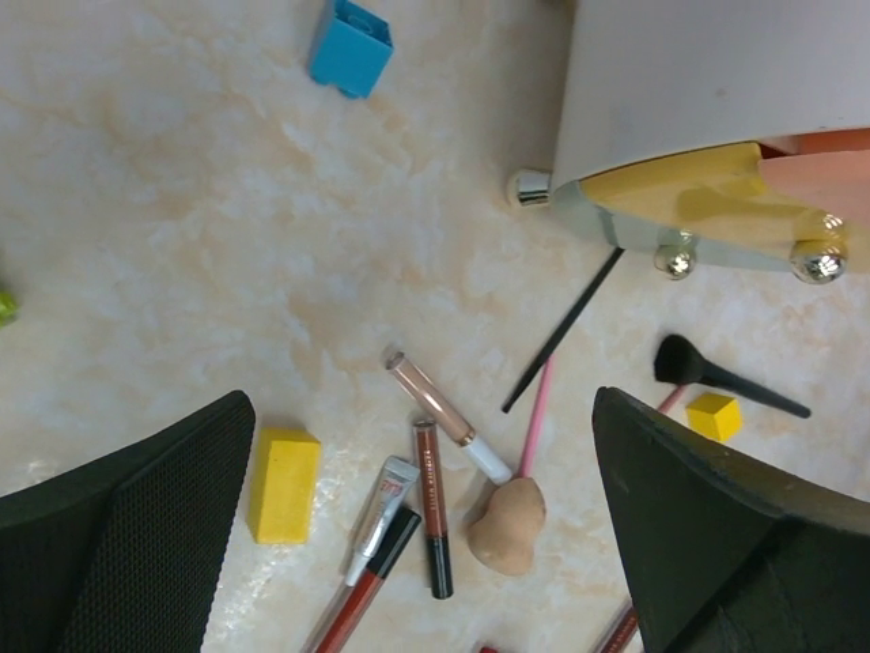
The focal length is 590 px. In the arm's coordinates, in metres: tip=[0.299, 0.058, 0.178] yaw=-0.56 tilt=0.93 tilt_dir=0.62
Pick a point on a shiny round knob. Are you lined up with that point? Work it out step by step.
Shiny round knob: at (814, 257)
Spot straight below the gripper: (273, 354)
Offset right in the image ≈ 0.206 m
Offset up in the image ≈ 0.046 m
Image right, in the arm's axes = (cos(yaw), sin(yaw)) = (cos(-0.56), sin(-0.56)) = (0.847, -0.531)
Image up, in the arm's axes = (-sin(yaw), cos(yaw)) = (0.531, 0.847)
Move = offset right × image right + offset up × image up = 0.206 × (0.847, -0.531) + 0.046 × (0.531, 0.847) = (0.199, -0.070) m
Target = tip + move = (0.299, 0.058) + (0.199, -0.070) = (0.498, -0.012) m
Length of the move = √(0.199² + (-0.070)²) = 0.211 m
Lined up (within 0.02 m)? 0.211 ≥ 0.02, so no
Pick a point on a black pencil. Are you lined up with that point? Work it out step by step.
Black pencil: at (611, 261)
Spot straight below the gripper: (273, 354)
Offset right in the image ≈ 0.221 m
Offset up in the image ≈ 0.054 m
Image right, in the arm's axes = (cos(yaw), sin(yaw)) = (cos(-0.56), sin(-0.56)) = (0.847, -0.531)
Image up, in the arm's axes = (-sin(yaw), cos(yaw)) = (0.531, 0.847)
Move = offset right × image right + offset up × image up = 0.221 × (0.847, -0.531) + 0.054 × (0.531, 0.847) = (0.216, -0.072) m
Target = tip + move = (0.299, 0.058) + (0.216, -0.072) = (0.515, -0.014) m
Length of the move = √(0.216² + (-0.072)²) = 0.228 m
Lined up (within 0.02 m)? 0.228 ≥ 0.02, so no
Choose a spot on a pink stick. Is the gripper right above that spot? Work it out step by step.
Pink stick: at (547, 370)
Spot straight below the gripper: (273, 354)
Offset right in the image ≈ 0.171 m
Offset up in the image ≈ -0.017 m
Image right, in the arm's axes = (cos(yaw), sin(yaw)) = (cos(-0.56), sin(-0.56)) = (0.847, -0.531)
Image up, in the arm's axes = (-sin(yaw), cos(yaw)) = (0.531, 0.847)
Move = offset right × image right + offset up × image up = 0.171 × (0.847, -0.531) + (-0.017) × (0.531, 0.847) = (0.136, -0.105) m
Target = tip + move = (0.299, 0.058) + (0.136, -0.105) = (0.435, -0.047) m
Length of the move = √(0.136² + (-0.105)²) = 0.172 m
Lined up (within 0.02 m)? 0.172 ≥ 0.02, so no
